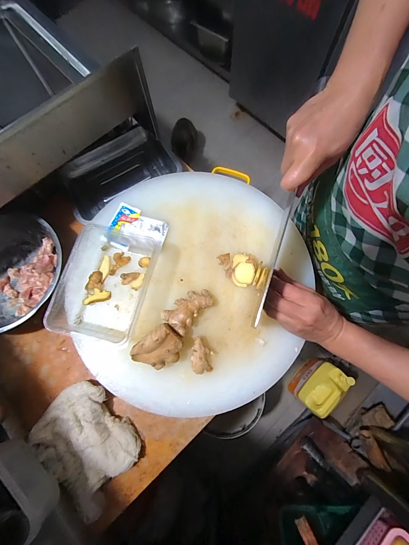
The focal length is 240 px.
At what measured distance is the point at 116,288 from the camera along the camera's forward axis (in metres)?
0.393

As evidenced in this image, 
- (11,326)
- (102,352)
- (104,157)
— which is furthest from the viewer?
(104,157)

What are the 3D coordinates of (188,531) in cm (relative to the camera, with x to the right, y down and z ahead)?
(-4.5, 75.3, 69.3)

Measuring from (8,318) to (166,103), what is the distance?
162.6 cm

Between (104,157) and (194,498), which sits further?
(194,498)

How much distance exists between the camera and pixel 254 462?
2.903 feet

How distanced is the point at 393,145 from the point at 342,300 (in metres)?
0.274

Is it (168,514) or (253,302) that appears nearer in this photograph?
(253,302)

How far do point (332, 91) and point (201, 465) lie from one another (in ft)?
3.681

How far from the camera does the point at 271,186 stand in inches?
48.50

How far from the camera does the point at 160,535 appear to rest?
68.1 centimetres

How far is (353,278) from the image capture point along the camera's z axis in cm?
34.9

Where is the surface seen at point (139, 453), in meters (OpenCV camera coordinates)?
(-0.108, 0.301, 0.396)

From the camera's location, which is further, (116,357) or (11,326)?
(11,326)

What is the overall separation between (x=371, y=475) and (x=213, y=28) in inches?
73.23

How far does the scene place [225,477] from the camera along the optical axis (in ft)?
2.787

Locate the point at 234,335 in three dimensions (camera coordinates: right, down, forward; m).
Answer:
(0.047, 0.098, 0.369)

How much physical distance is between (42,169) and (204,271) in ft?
1.136

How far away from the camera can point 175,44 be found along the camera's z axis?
4.953ft

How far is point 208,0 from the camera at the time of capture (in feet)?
3.916

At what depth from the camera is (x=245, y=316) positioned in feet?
1.235

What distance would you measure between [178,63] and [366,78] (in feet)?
5.651

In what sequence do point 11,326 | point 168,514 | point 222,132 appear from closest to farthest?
1. point 11,326
2. point 168,514
3. point 222,132
